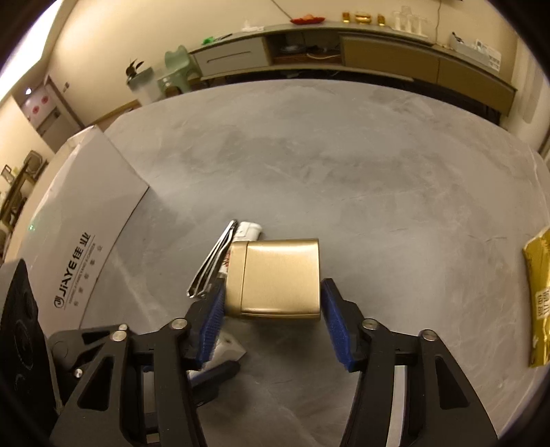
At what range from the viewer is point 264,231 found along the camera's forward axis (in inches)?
6.99

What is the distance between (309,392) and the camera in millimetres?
109

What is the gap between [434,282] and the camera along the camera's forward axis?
122 mm

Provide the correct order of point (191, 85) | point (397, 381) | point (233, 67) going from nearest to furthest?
point (397, 381), point (233, 67), point (191, 85)

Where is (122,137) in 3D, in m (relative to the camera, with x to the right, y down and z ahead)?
(-0.392, -0.236, 0.416)

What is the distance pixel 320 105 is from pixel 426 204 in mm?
194

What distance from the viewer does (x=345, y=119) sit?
0.23m

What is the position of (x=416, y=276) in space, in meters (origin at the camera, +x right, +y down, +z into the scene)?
(0.107, 0.036, 0.129)

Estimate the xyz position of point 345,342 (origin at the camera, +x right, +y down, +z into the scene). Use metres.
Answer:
(0.028, 0.044, 0.069)

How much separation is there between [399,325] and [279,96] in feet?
1.11

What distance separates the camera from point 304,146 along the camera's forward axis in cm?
21.9

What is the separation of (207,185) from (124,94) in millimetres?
3399

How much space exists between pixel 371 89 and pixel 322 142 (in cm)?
17.1

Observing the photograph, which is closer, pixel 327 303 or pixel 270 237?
pixel 327 303

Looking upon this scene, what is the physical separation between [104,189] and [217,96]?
0.28 m

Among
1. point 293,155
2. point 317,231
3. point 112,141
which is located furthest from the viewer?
point 112,141

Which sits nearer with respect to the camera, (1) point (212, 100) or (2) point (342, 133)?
(2) point (342, 133)

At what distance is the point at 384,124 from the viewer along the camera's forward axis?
0.21 meters

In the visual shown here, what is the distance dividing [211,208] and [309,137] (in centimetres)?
13.5

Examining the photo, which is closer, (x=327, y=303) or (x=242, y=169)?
(x=327, y=303)

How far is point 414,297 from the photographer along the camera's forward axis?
0.399ft

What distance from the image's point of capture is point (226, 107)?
31.4 centimetres

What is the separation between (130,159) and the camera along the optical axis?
1.062ft
